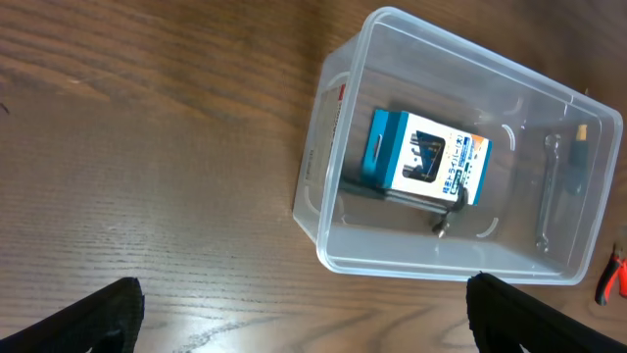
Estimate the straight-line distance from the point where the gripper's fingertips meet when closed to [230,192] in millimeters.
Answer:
204

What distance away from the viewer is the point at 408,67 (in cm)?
31.5

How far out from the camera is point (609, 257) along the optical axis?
1.736 ft

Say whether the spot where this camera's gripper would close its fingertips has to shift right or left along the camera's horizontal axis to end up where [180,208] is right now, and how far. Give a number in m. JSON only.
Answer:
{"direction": "left", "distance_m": 0.115}

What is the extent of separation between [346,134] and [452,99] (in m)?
0.217

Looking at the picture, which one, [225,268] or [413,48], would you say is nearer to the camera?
[413,48]

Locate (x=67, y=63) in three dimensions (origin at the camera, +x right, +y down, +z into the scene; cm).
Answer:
(-18.1, -8.3, 22.9)

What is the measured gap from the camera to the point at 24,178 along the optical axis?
228mm

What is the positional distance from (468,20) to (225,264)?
0.371 metres

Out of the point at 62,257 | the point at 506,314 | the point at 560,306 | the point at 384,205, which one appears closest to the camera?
the point at 506,314

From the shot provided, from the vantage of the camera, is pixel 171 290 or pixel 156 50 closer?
pixel 156 50

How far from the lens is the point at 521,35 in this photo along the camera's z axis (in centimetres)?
39.4

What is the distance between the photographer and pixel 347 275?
0.340 m

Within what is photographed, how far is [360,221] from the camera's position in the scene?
33.8cm

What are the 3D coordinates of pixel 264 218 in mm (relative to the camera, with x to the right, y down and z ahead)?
(-49, 38, 298)

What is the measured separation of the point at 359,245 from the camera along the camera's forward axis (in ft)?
0.900

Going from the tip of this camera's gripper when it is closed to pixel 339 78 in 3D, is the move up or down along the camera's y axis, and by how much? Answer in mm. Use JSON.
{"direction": "up", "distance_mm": 110}

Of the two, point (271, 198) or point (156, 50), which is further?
point (271, 198)

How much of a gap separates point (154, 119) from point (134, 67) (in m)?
0.041

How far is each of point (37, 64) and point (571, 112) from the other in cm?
48.0

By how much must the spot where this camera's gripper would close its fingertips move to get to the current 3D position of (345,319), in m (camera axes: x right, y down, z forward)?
(0.032, 0.121, 0.251)

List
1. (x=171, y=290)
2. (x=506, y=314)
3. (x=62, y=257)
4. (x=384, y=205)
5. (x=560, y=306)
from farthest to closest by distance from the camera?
1. (x=560, y=306)
2. (x=384, y=205)
3. (x=171, y=290)
4. (x=62, y=257)
5. (x=506, y=314)

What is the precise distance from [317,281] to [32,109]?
0.277 meters

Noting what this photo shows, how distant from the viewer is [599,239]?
514 mm

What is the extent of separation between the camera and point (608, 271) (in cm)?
51.9

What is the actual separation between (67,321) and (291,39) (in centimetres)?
27.3

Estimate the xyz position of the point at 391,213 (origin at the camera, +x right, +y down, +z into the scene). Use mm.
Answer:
(82, 40, 351)
